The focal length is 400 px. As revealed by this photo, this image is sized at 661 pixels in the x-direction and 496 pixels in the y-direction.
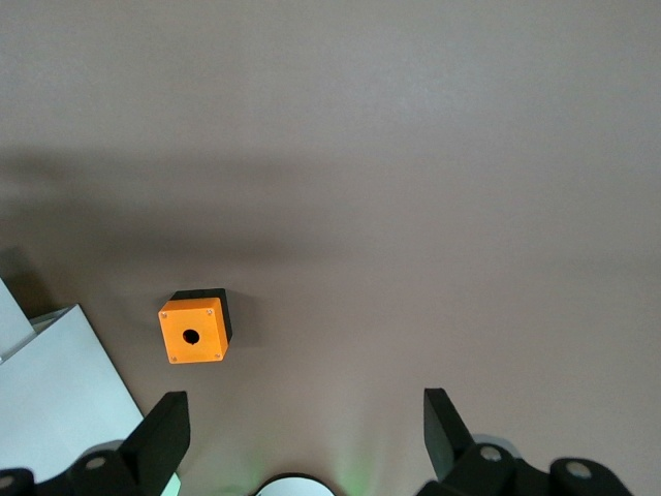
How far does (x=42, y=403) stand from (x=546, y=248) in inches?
26.02

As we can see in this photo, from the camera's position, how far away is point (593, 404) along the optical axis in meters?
0.64

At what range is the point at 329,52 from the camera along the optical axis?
46.6 cm

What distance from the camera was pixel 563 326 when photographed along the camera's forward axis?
59.0 cm

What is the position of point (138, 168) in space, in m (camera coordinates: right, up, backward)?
(-0.247, 0.103, -0.507)

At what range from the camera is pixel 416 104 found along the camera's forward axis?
0.49 meters

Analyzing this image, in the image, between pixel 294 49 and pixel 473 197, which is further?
pixel 473 197

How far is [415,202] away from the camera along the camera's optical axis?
0.53 meters

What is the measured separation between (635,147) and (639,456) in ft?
1.73

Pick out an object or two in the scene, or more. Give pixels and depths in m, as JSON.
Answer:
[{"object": "cabinet", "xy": [51, 403], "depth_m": 0.465}, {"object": "orange box", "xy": [192, 334], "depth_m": 0.527}]

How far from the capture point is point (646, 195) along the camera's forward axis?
1.730 ft

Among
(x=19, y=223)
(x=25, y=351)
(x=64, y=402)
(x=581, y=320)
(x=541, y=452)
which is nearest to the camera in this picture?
(x=25, y=351)

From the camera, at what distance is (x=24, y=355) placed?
1.473ft

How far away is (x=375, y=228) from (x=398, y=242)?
37 mm

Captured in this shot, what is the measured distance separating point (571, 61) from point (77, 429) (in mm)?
753

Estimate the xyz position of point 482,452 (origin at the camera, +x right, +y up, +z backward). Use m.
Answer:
(0.040, -0.053, -0.104)

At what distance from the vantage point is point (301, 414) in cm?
63.6

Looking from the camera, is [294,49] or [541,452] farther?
[541,452]
